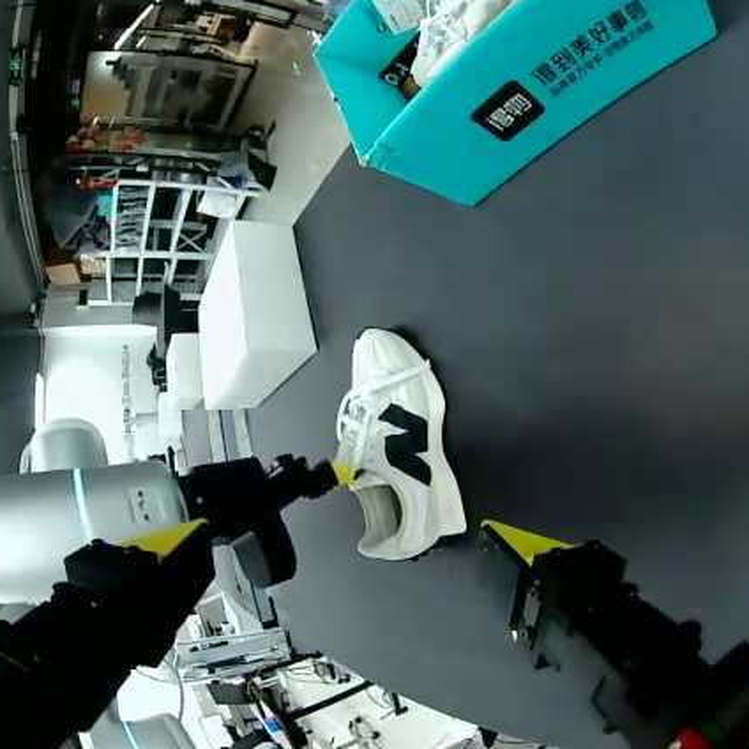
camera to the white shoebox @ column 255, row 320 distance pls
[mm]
634 millimetres
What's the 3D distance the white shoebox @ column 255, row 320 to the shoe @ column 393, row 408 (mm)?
336 millimetres
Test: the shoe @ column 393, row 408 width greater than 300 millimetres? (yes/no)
no
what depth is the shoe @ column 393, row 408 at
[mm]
419 millimetres
